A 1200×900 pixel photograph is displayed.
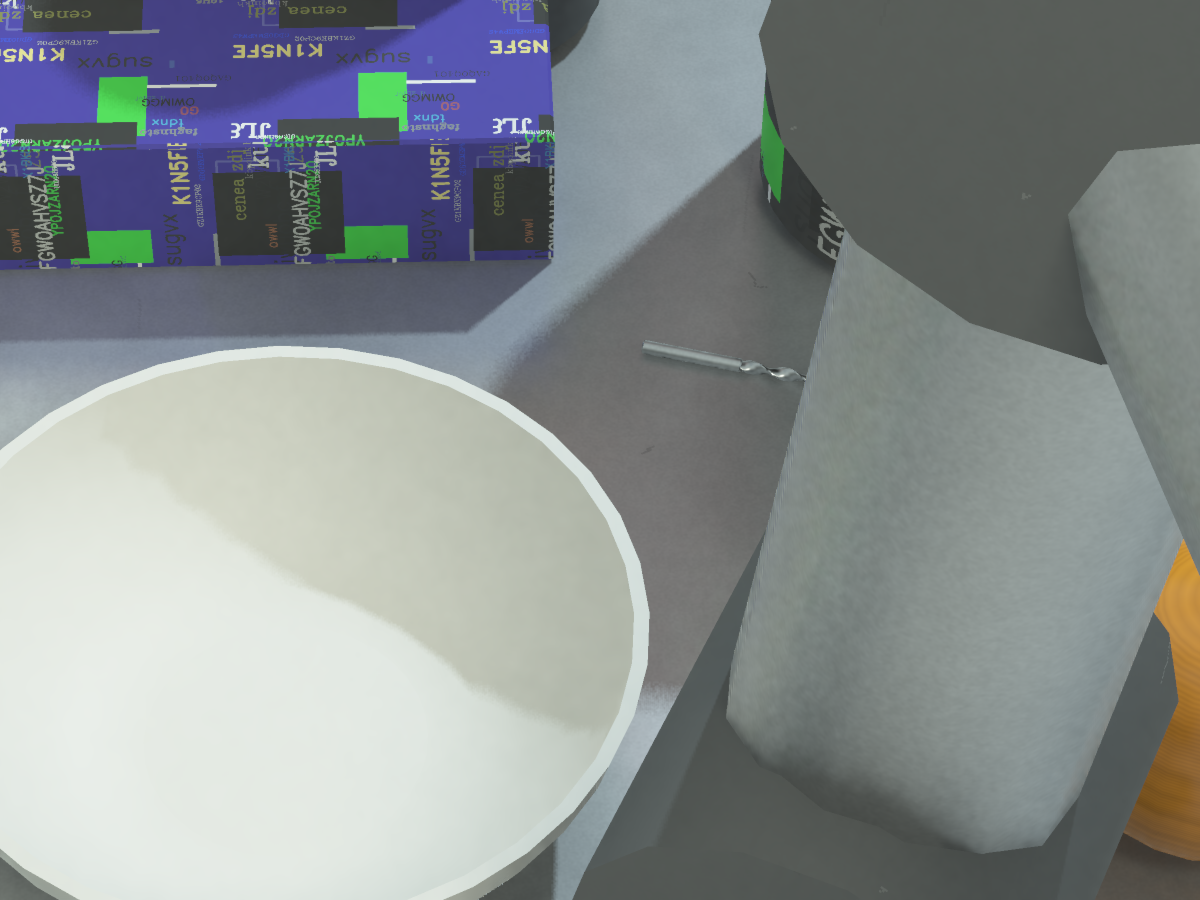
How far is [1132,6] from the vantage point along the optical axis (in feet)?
1.478

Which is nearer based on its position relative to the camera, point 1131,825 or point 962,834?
point 962,834

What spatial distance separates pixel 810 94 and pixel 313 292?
0.394 metres

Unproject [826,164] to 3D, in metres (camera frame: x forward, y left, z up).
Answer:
(0.490, -0.029, 0.036)

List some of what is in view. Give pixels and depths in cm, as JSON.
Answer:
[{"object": "bowl", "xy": [303, 634], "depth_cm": 79.9}]

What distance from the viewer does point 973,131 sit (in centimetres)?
47.6

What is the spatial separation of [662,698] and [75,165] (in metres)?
0.177

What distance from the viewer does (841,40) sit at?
1.554ft

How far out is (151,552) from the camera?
0.802 meters

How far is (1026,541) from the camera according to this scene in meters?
0.551

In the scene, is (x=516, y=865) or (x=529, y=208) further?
(x=529, y=208)

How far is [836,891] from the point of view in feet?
1.991

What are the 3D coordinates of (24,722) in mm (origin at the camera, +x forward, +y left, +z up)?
(772, 115, -54)

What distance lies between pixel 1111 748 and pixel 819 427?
11.1cm

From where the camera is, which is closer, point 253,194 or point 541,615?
point 541,615

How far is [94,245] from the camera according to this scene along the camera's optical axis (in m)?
0.863

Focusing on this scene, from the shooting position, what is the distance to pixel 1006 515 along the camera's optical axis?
54.6 cm

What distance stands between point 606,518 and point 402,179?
117 mm
